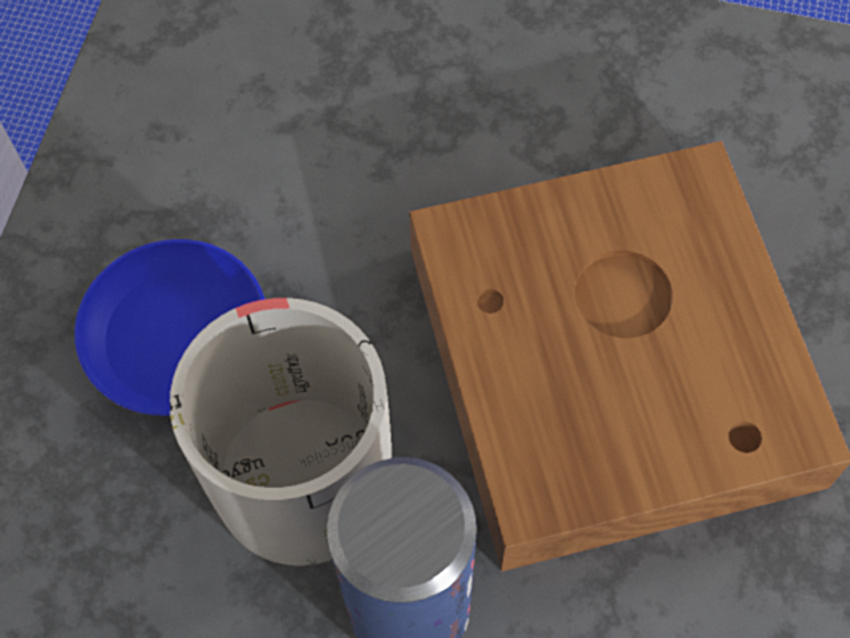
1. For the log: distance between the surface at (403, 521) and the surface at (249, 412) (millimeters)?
166 mm.
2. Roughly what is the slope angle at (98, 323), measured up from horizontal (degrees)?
41 degrees.
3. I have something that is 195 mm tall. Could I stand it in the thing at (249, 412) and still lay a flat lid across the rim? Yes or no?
No.
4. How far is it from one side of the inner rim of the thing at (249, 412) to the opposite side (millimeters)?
76 mm.
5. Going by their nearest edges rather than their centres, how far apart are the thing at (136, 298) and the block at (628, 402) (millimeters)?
76 mm.
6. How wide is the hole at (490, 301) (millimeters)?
12 mm.
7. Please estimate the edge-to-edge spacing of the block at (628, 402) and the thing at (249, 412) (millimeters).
35 mm.
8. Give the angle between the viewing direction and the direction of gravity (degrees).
25 degrees.
